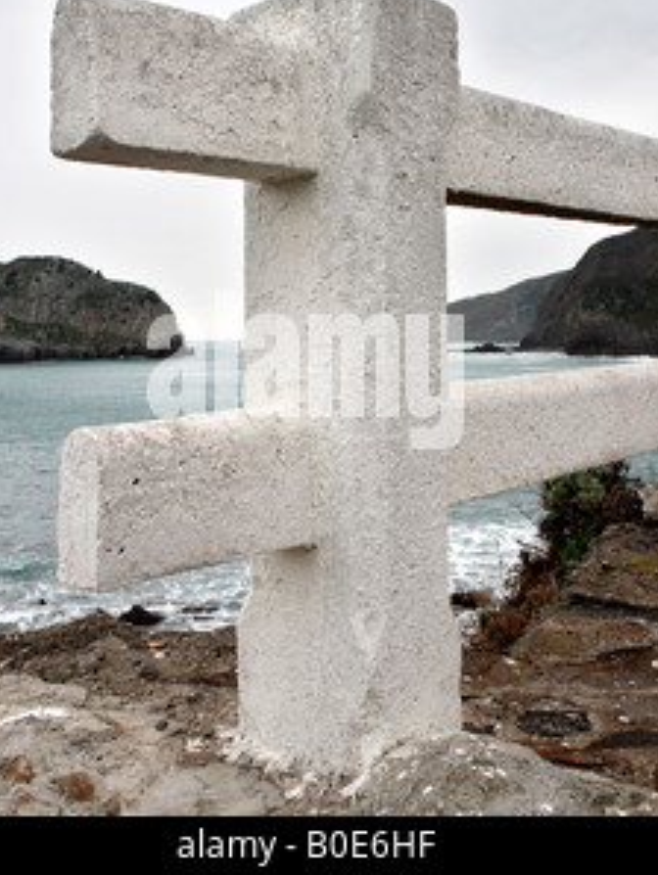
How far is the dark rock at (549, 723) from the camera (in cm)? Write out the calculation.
Edges: (516, 723), (591, 723)
Real size ≈ 22.1 cm
Apparent size = 591 − 516 = 75 px
Focal length ≈ 900 px
Distance from the camera = focal length × real size / apparent size = 900 × 22.1 / 75 = 265.2 cm
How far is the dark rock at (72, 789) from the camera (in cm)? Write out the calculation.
Edges: (54, 785), (95, 785)
Real size ≈ 9.4 cm
Apparent size = 95 − 54 = 41 px
Distance from the camera = focal length × real size / apparent size = 900 × 9.4 / 41 = 206.3 cm
